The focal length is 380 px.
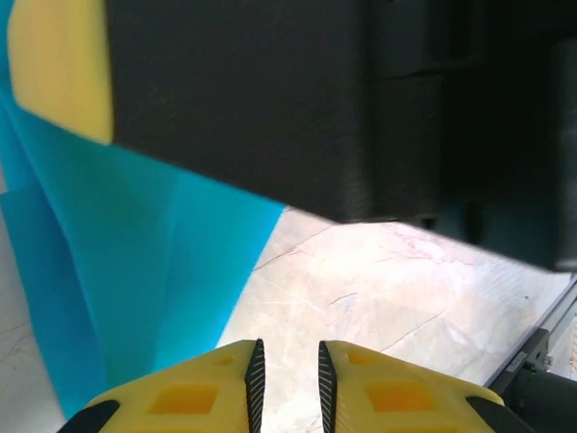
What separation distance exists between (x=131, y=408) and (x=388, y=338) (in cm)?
16.0

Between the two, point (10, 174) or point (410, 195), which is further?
point (10, 174)

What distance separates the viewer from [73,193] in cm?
8.9

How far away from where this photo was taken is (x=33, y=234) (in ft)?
0.28

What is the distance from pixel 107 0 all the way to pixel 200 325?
9.3cm

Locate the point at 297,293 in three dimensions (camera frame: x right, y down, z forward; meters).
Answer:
(0.004, 0.030, 0.146)

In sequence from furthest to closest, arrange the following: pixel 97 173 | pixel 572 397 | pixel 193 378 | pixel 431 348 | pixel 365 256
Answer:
pixel 572 397 > pixel 431 348 > pixel 365 256 > pixel 97 173 > pixel 193 378

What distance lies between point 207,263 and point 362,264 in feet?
0.27

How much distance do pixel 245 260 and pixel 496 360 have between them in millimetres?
306

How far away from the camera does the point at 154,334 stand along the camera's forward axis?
0.349 ft

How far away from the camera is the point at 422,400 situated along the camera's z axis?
0.222 ft

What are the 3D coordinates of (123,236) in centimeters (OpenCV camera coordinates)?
(-4.3, 0.5, 9.8)

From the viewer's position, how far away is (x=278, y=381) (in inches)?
5.64

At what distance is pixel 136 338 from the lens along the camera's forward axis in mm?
103

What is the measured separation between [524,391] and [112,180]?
15.50 inches

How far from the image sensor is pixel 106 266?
3.77 inches

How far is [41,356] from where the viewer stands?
0.287 ft

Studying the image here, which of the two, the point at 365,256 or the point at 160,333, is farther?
the point at 365,256

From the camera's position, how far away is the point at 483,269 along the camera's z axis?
0.28m

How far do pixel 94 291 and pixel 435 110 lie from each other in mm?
87

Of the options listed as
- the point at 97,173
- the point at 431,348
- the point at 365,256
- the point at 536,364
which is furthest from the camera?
the point at 536,364

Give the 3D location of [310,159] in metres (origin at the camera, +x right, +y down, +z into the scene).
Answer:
(0.003, -0.007, 0.047)

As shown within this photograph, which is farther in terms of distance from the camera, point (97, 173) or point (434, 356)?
point (434, 356)
